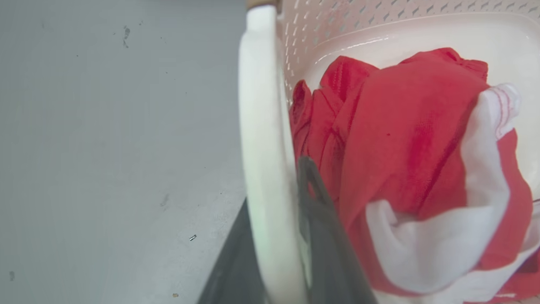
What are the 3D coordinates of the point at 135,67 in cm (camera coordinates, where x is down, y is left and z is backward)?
(-14.5, 23.0, -47.2)

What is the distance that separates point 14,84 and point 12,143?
4.24 inches

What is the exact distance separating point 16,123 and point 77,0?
0.801 feet

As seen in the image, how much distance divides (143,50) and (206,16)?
0.411 feet

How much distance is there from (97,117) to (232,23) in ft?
0.906

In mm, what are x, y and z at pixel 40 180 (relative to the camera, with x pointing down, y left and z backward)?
(45, 367, -446)

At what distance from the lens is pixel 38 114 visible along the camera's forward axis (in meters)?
0.469

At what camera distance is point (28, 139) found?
18.18 inches

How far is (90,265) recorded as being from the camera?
0.403 meters

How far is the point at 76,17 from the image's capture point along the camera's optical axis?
0.495m

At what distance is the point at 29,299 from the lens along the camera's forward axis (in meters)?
0.405

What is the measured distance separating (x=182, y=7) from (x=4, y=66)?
0.335 meters

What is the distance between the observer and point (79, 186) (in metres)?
0.433

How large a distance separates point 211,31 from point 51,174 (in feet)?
1.153

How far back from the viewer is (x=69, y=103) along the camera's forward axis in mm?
469

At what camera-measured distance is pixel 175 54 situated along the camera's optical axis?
0.468 meters

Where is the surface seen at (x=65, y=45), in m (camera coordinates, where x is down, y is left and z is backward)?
(-0.190, 0.363, -0.489)

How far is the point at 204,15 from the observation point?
47.9 centimetres
